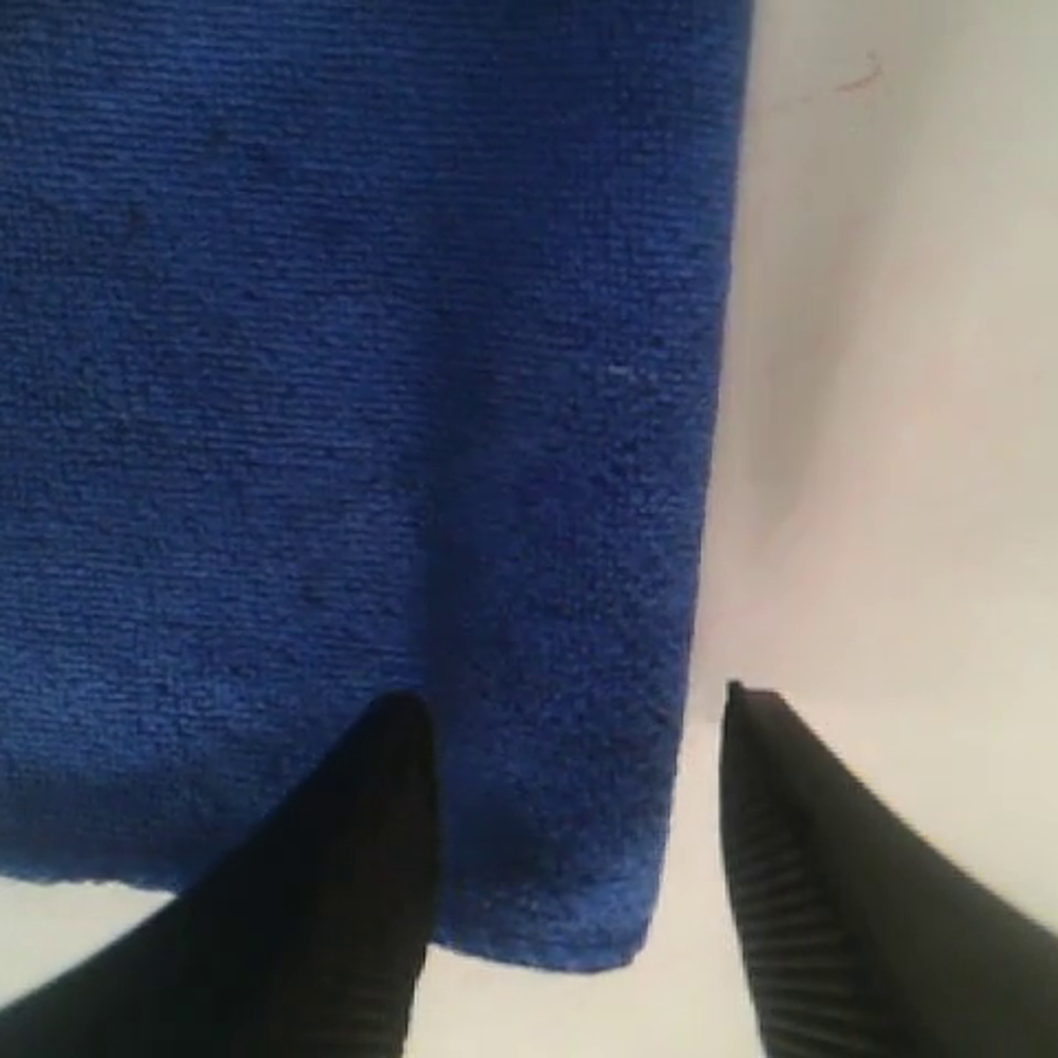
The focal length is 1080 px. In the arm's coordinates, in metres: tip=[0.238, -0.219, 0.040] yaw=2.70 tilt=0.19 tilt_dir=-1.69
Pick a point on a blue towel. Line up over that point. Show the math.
Blue towel: at (292, 320)
Going straight down, the gripper lands at: (578, 739)
Offset right in the picture ≈ -0.034 m
Offset up in the picture ≈ 0.048 m
Picture right, in the arm's axes = (cos(yaw), sin(yaw)) = (cos(2.70), sin(2.70)) = (-0.904, 0.427)
Picture up, in the arm's axes = (-sin(yaw), cos(yaw)) = (-0.427, -0.904)
Move = offset right * picture right + offset up * picture up = -0.034 * (-0.904, 0.427) + 0.048 * (-0.427, -0.904) = (0.010, -0.058) m
New position = tip + move = (0.238, -0.219) + (0.010, -0.058) = (0.248, -0.277) m
Length of the move = sqrt(0.010^2 + (-0.058)^2) = 0.059 m
Lined up to begin with (within 0.02 m)? 0.059 >= 0.02, so no
